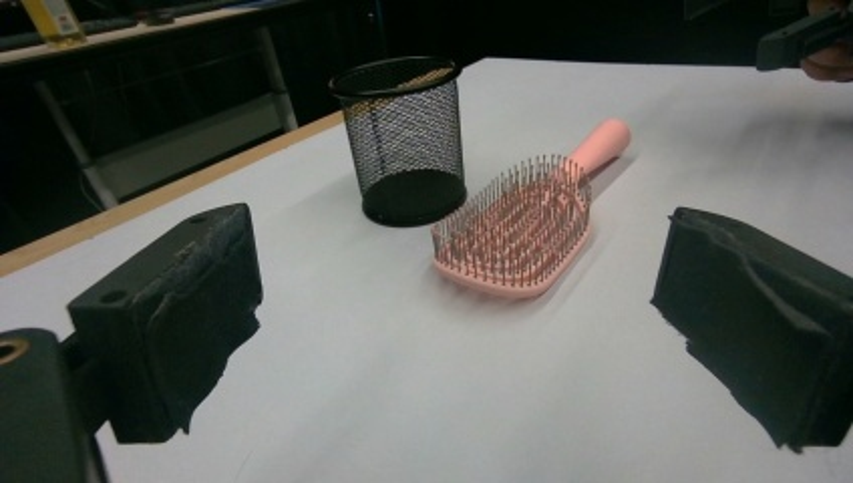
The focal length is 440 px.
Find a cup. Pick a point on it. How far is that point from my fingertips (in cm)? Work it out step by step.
Where the fingertips would meet: pixel (465, 249), depth: about 11.2 cm
Cup: pixel (403, 137), depth: about 28.2 cm
Ahead = object depth - fingertip depth = 28.2 - 11.2 = 17.0 cm
Right of the fingertips: about -2.5 cm
Down from the fingertips: about -6.9 cm
Distance = sqrt(ahead^2 + right^2 + down^2) = sqrt(17.0^2 + (-2.5)^2 + (-6.9)^2) = 18.5 cm
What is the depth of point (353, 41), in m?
2.474
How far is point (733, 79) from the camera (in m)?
0.491
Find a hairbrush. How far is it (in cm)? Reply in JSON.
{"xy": [518, 220], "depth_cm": 27.3}
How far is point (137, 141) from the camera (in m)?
1.555
